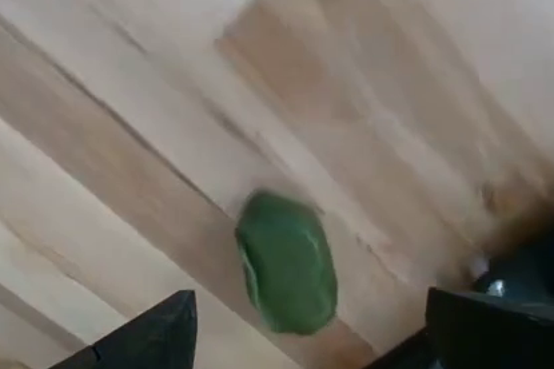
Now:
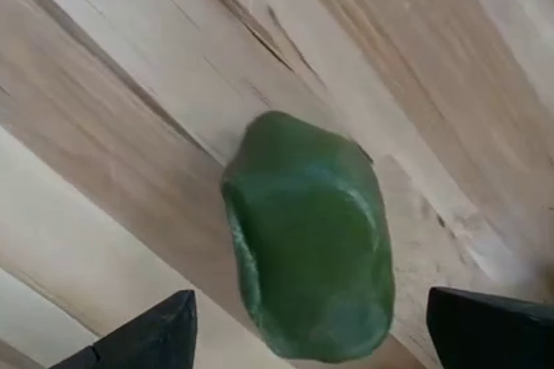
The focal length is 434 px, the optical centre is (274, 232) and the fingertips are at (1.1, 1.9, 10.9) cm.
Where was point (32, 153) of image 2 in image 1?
[108, 208]
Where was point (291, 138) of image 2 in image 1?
[276, 206]
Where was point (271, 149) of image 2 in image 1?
[264, 211]
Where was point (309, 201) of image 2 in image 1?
[285, 240]
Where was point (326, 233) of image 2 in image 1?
[294, 254]
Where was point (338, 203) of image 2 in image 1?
[301, 241]
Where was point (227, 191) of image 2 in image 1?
[238, 234]
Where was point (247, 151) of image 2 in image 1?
[250, 212]
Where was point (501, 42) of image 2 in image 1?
[391, 148]
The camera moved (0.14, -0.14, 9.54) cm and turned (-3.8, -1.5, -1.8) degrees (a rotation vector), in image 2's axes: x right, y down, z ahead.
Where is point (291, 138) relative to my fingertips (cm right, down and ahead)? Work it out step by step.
Match in image 1: (276, 206)
Lens distortion: small
Without the rotation = (276, 206) rotated by (3.8, 1.5, 1.8) degrees = (289, 177)
Disparity in y = 177 - 138 = 39 px
Pixels from centre = 177 - 232 = -55 px
Depth = (focal length * move down - pixels from centre * move ahead) / disparity = (434 * (-0.14) - (-55) * 9.54) / 39 = (-60.76 - (-524.7)) / 39 = 463.94 / 39 = 11.9 cm
Right of the camera = (x - centre x) * depth / focal length = (291 - 274) * 11.9 / 434 = 0.5 cm
Down from the camera = (y - centre y) * depth / focal length = (138 - 232) * 11.9 / 434 = -2.6 cm
Offset = (right, down, depth) - fingertips = (0.5, -2.6, 11.9) - (1.1, 1.9, 10.9) = (-0.6, -4.5, 1.0) cm
Would closing now pinch that exact spot? no
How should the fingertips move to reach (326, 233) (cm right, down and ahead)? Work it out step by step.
Match in image 1: (294, 254)
Lens distortion: small
Without the rotation = (294, 254) rotated by (3.8, 1.5, 1.8) degrees = (305, 226)
Disparity in x = 305 - 326 = -21 px
Pixels from centre = 305 - 274 = 31 px
Depth = (focal length * move right - pixels from centre * move ahead) / disparity = (434 * 0.14 - 31 * 9.54) / (-21) = (60.76 - 295.74) / (-21) = -234.98 / (-21) = 11.2 cm
Right of the camera = (x - centre x) * depth / focal length = (326 - 274) * 11.2 / 434 = 1.3 cm
Down from the camera = (y - centre y) * depth / focal length = (233 - 232) * 11.2 / 434 = 0.0 cm
Offset = (right, down, depth) - fingertips = (1.3, 0.0, 11.2) - (1.1, 1.9, 10.9) = (0.2, -1.9, 0.3) cm
Would closing now pinch that exact spot? maybe
